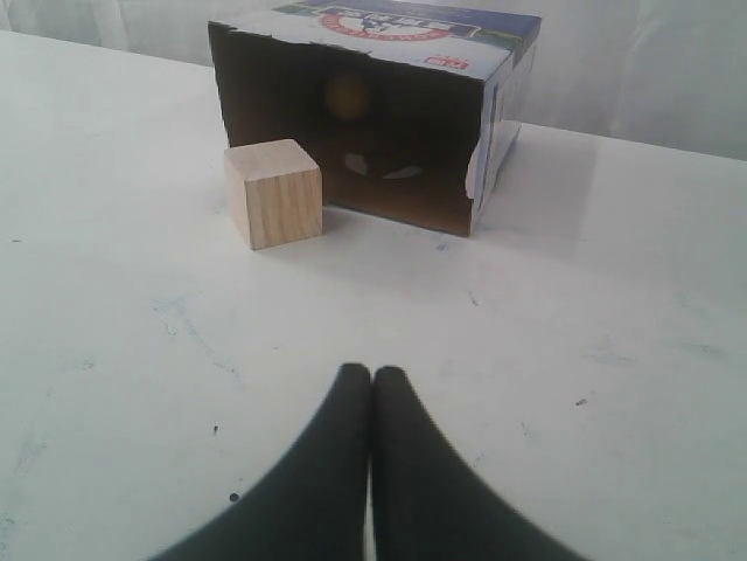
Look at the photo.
Q: Is the pale wooden cube left or right of the robot hand?
A: Left
Q: Up or down in my own frame, to aim at the cardboard box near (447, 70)?
A: Up
Q: Which way is the cardboard box from the gripper, left or right?
A: Right
Q: Looking at this frame, how far are the fingertips from the yellow tennis ball? [mm] No need to be exact.
A: About 369mm
